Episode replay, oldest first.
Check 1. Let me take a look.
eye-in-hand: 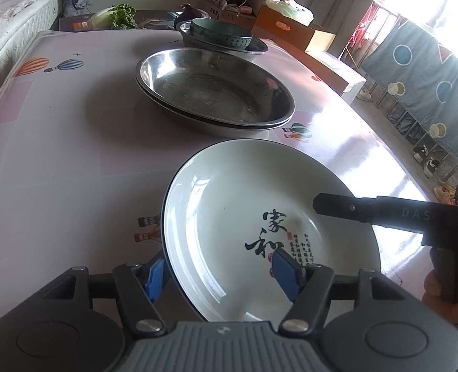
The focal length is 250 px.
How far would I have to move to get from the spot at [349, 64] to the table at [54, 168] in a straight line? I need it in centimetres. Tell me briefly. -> I get 282.5 centimeters.
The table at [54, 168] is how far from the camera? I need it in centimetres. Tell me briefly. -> Depth: 17.5 centimeters.
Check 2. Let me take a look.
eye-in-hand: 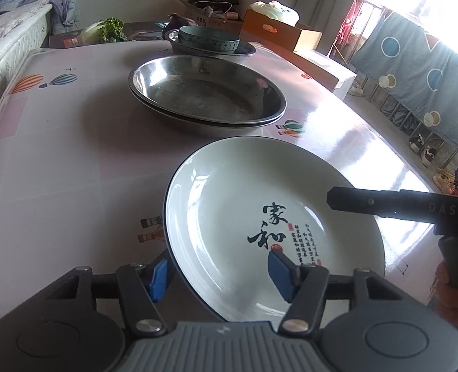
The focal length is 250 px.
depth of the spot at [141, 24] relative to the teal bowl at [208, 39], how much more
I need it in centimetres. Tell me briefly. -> About 36.7 centimeters.
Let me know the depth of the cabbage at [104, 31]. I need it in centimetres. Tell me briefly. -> About 45.4 centimeters.
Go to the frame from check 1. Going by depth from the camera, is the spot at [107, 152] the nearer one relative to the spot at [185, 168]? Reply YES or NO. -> NO
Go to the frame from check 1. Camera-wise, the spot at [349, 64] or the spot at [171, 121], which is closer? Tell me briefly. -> That would be the spot at [171, 121].
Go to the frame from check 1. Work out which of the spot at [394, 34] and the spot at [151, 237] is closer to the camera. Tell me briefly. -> The closer one is the spot at [151, 237].
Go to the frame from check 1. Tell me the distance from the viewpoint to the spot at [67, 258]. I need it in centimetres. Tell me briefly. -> Maybe 13.8 centimeters.
